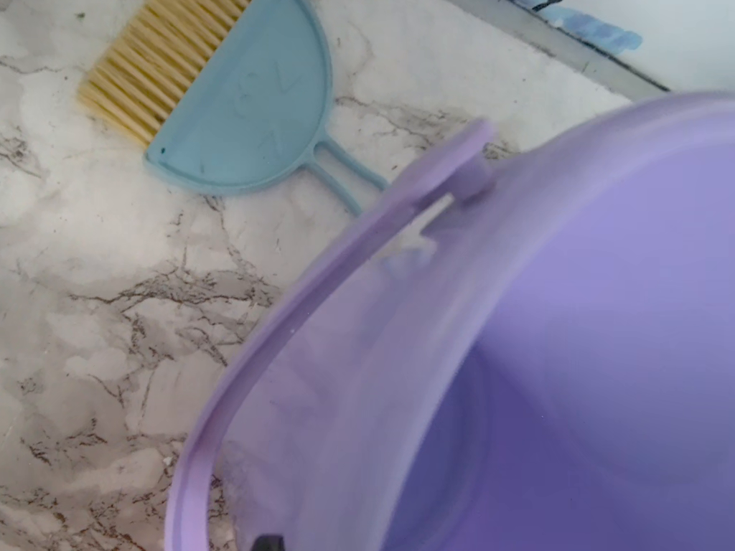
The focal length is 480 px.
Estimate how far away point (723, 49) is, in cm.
30.5
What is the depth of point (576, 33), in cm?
32.1
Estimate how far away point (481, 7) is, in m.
0.300
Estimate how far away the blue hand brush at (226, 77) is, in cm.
23.2
